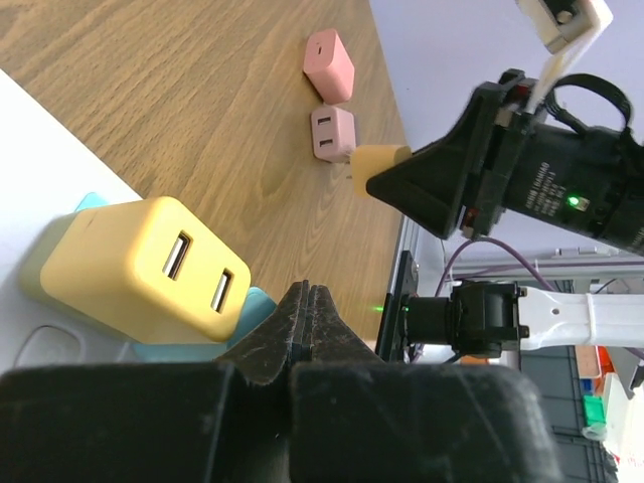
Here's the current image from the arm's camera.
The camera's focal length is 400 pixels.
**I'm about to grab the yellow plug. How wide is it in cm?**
about 5.8 centimeters

